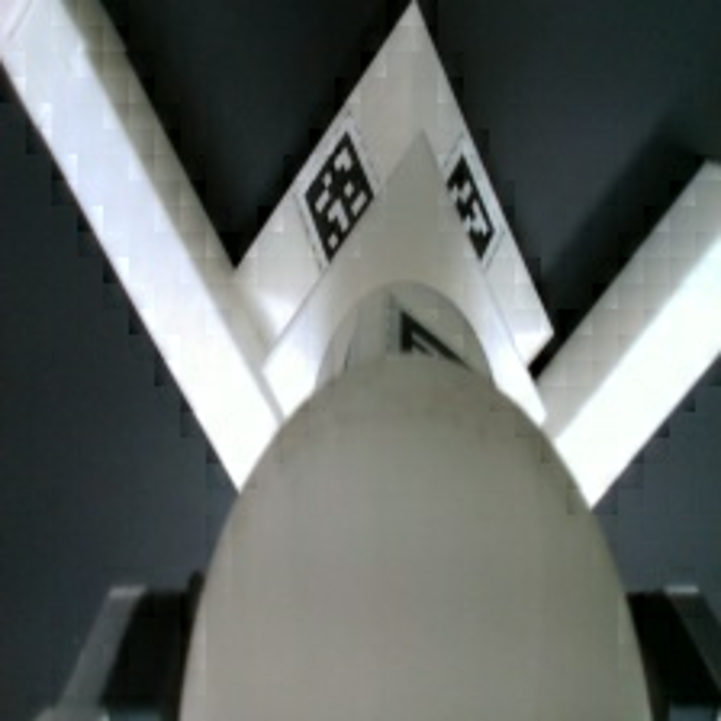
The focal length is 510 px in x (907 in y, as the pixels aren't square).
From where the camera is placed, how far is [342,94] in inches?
7.24

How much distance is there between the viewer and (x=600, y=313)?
17.8 centimetres

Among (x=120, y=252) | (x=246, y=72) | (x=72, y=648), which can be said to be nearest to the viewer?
(x=120, y=252)

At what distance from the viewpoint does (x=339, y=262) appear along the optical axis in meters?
0.134

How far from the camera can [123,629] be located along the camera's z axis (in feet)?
0.281

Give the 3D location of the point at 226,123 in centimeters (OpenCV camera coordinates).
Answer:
(-5.0, -4.7, 18.5)

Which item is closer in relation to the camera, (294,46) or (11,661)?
(294,46)

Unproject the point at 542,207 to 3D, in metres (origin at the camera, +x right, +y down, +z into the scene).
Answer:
(0.066, -0.031, 0.192)

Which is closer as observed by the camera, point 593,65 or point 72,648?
point 593,65

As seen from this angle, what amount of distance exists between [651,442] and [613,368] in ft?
0.175

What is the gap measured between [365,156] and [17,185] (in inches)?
5.07

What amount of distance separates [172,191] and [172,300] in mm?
22

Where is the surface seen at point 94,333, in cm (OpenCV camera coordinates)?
(-10.5, -0.5, 19.7)

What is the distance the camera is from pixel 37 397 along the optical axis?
0.661 feet

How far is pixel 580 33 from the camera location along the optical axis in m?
0.182

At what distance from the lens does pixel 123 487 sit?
209mm

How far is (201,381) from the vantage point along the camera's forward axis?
6.66 inches

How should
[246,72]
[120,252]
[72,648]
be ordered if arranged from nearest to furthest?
[120,252] < [246,72] < [72,648]

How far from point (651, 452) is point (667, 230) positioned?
0.200 ft

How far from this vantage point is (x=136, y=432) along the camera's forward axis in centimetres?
20.5

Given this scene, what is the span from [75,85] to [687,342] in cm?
19.9

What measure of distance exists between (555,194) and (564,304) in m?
0.024

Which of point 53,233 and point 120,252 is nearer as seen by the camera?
point 120,252
